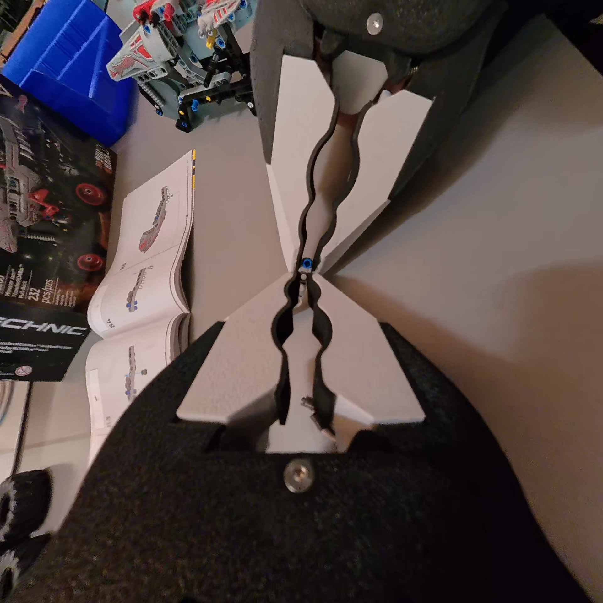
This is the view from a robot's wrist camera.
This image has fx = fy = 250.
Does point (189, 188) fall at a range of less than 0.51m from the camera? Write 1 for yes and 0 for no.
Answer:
1
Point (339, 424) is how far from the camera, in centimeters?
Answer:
7.1
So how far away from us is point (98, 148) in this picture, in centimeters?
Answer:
35.7
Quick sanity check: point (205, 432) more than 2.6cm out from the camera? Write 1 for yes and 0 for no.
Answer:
1
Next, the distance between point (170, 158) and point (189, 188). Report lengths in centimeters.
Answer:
7.6
